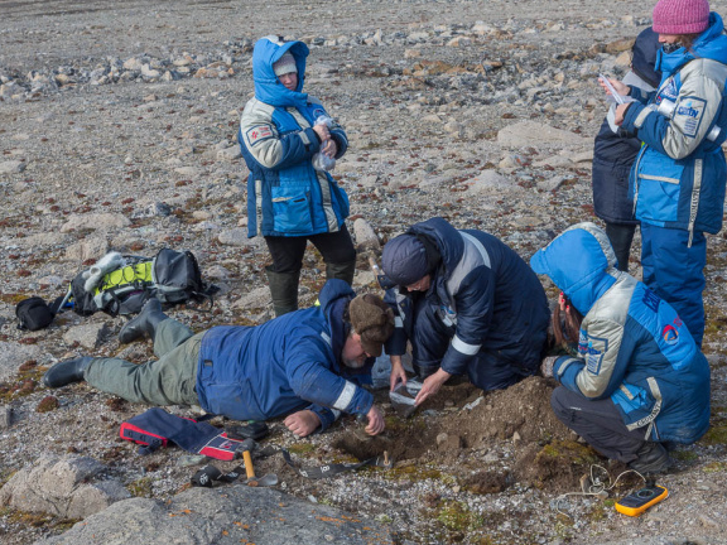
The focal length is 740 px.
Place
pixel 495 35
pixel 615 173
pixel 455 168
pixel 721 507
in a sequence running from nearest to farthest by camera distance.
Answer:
pixel 721 507 < pixel 615 173 < pixel 455 168 < pixel 495 35

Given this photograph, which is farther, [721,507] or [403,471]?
[403,471]

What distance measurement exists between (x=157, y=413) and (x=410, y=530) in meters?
2.02

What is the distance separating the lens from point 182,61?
18.2 meters

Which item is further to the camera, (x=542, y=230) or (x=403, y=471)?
(x=542, y=230)

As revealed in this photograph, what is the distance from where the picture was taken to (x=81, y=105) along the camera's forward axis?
15.2 meters

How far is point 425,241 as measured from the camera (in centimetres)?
463

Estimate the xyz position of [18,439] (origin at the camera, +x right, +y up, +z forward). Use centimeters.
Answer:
(-245, -119, 534)

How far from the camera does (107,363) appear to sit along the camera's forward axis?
19.1 ft

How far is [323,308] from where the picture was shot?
5.25 meters

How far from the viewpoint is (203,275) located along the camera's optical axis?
8.01 metres

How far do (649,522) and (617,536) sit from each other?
20 cm

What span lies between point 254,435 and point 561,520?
2118mm

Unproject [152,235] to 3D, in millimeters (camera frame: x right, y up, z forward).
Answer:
(-2570, 454, 9078)

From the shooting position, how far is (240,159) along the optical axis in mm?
11486

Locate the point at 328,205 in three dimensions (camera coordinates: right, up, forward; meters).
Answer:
(-0.29, 0.56, 6.17)

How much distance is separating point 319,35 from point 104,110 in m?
8.49

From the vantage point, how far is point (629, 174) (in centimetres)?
590

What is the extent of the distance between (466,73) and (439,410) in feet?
38.3

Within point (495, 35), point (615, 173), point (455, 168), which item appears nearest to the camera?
point (615, 173)

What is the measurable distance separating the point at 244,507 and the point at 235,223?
18.6ft

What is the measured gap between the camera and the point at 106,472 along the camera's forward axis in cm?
475

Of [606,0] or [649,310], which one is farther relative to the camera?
[606,0]
